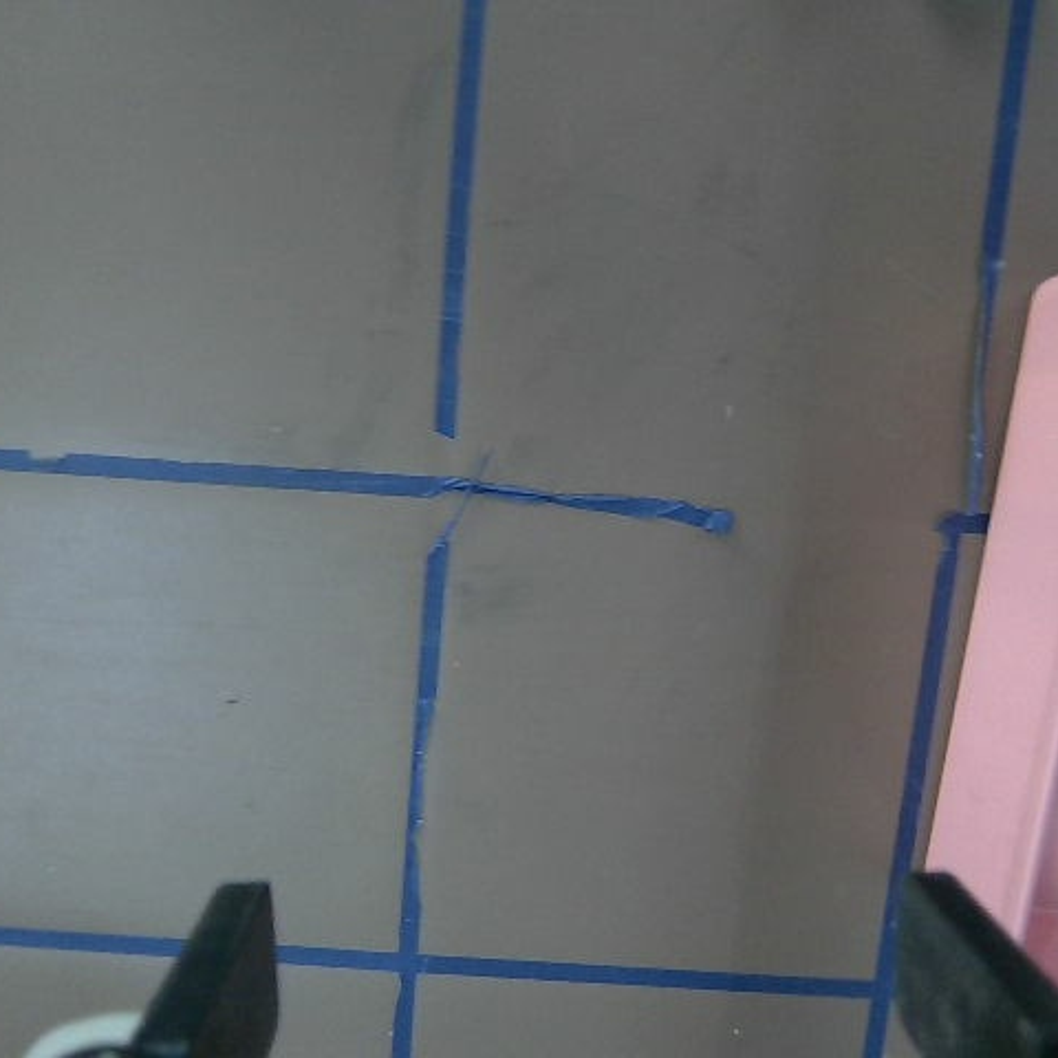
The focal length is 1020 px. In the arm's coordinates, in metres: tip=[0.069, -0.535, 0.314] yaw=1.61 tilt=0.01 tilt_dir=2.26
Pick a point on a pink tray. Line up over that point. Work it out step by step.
Pink tray: at (1054, 770)
Spot straight below the gripper: (531, 588)
Offset right in the image ~ 0.195 m
Offset up in the image ~ -0.061 m
Image right, in the arm's axes = (cos(yaw), sin(yaw)) = (cos(1.61), sin(1.61)) = (-0.039, 0.999)
Image up, in the arm's axes = (-sin(yaw), cos(yaw)) = (-0.999, -0.039)
Move = offset right * image right + offset up * image up = 0.195 * (-0.039, 0.999) + (-0.061) * (-0.999, -0.039) = (0.053, 0.197) m
Target = tip + move = (0.069, -0.535) + (0.053, 0.197) = (0.122, -0.338) m
Length of the move = sqrt(0.053**2 + 0.197**2) = 0.204 m
Lined up before moving (within 0.02 m)? 0.204 >= 0.02, so no
